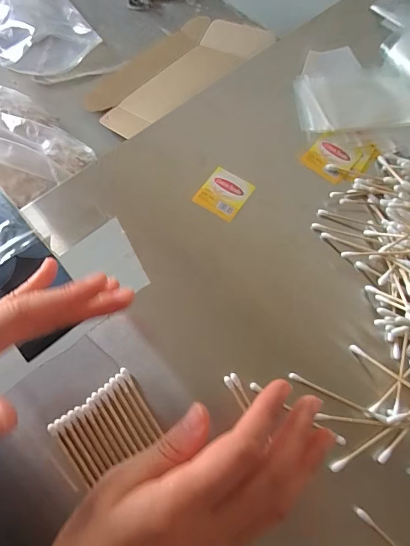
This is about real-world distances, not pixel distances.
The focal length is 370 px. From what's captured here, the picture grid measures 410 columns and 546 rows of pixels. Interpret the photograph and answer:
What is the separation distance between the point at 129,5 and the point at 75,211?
1.05 meters

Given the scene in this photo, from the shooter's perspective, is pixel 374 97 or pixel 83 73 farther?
pixel 83 73

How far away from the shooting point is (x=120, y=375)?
0.26 m

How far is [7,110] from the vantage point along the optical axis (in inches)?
32.84

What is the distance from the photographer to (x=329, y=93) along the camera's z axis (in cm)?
36.0

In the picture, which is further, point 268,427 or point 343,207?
point 343,207

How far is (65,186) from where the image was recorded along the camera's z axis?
0.32 metres

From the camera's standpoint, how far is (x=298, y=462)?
18.9 cm

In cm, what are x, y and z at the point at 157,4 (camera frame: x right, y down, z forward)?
(-13.8, -77.5, 105.5)

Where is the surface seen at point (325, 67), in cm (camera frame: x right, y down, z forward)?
(12.0, -20.6, 36.6)

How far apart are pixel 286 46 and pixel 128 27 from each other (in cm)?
85.6

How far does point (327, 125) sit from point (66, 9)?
1.06 meters

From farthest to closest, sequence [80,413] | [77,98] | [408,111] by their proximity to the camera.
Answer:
[77,98]
[408,111]
[80,413]

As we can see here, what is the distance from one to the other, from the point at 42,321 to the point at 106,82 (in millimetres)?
995

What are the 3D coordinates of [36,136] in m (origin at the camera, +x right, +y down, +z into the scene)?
(-0.378, -0.308, 0.824)

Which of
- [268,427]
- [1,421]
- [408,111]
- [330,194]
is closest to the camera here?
[1,421]

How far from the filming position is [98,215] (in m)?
0.31

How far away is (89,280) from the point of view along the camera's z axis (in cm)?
20.2

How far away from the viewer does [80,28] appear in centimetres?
100.2

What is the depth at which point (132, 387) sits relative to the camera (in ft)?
0.85

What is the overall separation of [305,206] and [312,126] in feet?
0.28

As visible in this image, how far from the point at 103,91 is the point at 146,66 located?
13.9 centimetres

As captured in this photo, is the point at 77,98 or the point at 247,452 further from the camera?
the point at 77,98
